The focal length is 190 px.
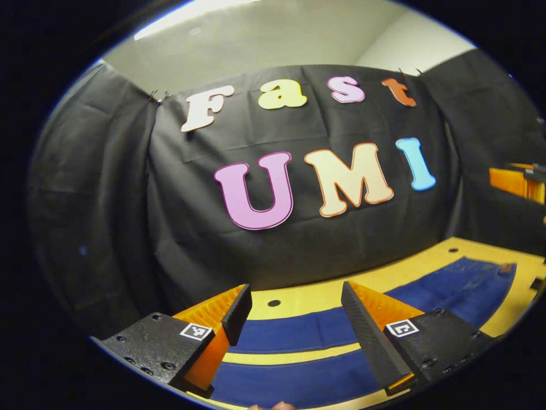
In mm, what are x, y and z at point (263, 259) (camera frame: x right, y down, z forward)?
(-47, 270, 760)

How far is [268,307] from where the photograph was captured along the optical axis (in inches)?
23.67

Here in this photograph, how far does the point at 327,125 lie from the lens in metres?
0.746

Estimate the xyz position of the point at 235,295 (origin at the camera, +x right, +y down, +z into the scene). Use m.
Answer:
(-0.030, 0.078, 0.121)

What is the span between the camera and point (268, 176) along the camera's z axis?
755mm

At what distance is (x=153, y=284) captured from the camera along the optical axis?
2.310 feet

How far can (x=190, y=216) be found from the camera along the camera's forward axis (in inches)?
30.59

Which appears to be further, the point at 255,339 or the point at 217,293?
the point at 217,293

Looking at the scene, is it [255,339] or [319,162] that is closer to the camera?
[255,339]

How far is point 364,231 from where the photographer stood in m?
0.716

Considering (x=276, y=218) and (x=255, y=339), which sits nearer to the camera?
(x=255, y=339)

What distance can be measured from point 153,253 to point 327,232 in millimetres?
890

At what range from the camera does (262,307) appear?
0.604 m

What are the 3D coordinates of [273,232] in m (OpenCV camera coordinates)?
(0.000, 0.130, 0.746)

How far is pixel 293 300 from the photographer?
0.613m

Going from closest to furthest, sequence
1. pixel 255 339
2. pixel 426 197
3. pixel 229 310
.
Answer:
1. pixel 229 310
2. pixel 255 339
3. pixel 426 197

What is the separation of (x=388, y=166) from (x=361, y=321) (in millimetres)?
839

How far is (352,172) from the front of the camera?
28.23 inches

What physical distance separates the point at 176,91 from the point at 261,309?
1.437 meters

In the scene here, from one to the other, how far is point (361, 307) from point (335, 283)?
674mm

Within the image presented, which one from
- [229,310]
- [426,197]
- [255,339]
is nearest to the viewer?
[229,310]

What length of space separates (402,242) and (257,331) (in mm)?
764

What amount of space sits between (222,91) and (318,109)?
0.550 meters
